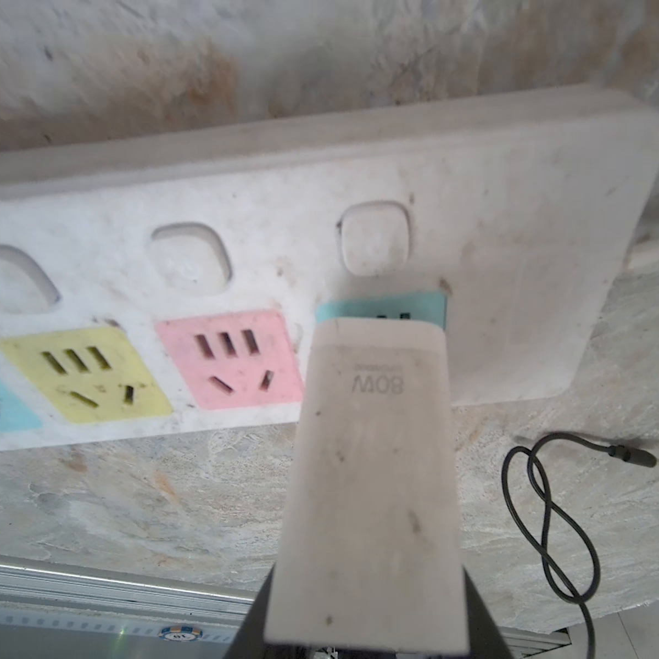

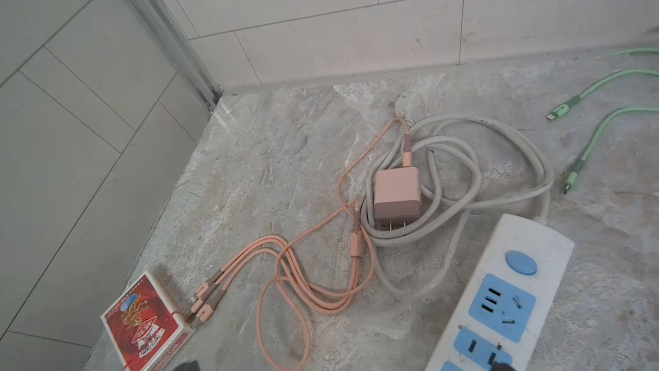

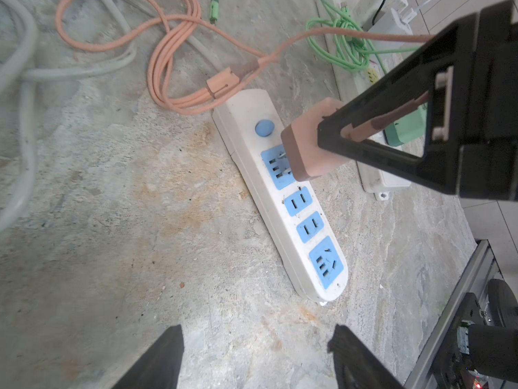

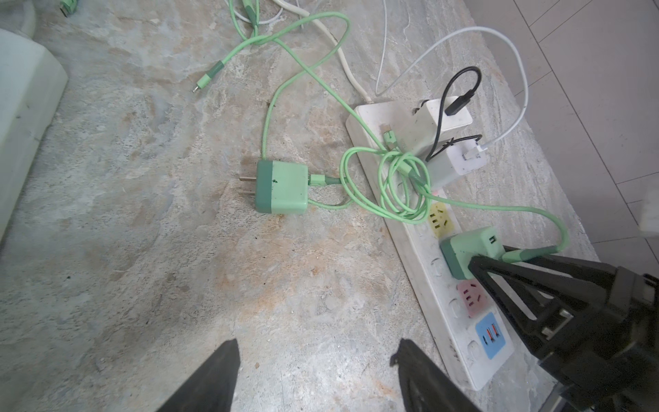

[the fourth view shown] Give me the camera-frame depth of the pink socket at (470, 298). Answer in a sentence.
The distance from the camera to the pink socket at (470, 298) comes out to 10.3 inches.
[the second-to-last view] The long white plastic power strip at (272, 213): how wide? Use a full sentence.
To grasp the long white plastic power strip at (272, 213), the gripper must open about 2.2 inches.
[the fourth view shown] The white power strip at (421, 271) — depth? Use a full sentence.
The white power strip at (421, 271) is at a depth of 9.8 inches.
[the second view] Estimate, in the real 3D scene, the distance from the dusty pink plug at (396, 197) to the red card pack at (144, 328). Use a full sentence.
The red card pack at (144, 328) lies at a distance from the dusty pink plug at (396, 197) of about 10.2 inches.
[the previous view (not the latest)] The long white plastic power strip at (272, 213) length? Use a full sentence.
At full length, the long white plastic power strip at (272, 213) measures close to 7.3 inches.
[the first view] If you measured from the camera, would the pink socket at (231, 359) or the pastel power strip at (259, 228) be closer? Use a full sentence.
Looking at the pink socket at (231, 359) and the pastel power strip at (259, 228), what sits nearer the lens is the pastel power strip.
